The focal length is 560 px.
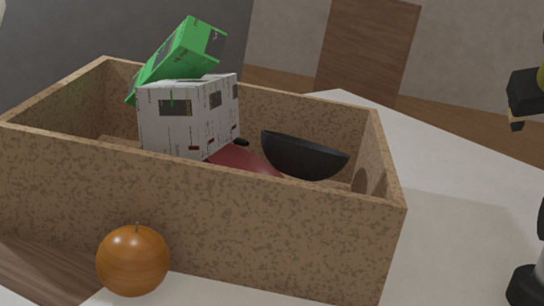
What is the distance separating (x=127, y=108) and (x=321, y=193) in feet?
1.32

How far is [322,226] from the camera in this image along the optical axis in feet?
1.72

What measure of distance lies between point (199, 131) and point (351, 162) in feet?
1.04

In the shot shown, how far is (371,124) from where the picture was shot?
0.74 metres

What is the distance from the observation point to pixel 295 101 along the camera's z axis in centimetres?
78.2

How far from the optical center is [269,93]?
2.561 feet

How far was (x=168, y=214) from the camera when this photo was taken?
1.754ft

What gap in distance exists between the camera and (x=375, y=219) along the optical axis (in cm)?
51.8

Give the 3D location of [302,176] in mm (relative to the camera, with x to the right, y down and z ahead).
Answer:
(37, 29, 691)

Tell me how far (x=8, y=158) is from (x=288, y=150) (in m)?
0.31

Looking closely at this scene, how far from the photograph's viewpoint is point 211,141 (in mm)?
589

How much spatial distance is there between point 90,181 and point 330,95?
0.80m

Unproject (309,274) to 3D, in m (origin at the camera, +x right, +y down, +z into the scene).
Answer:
(0.036, 0.118, 0.547)

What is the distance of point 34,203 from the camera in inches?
21.38

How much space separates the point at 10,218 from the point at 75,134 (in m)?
0.18

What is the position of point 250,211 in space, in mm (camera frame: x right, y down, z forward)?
(-20, 55, 526)

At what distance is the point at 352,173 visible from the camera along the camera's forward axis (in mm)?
816

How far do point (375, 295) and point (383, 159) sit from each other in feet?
0.49
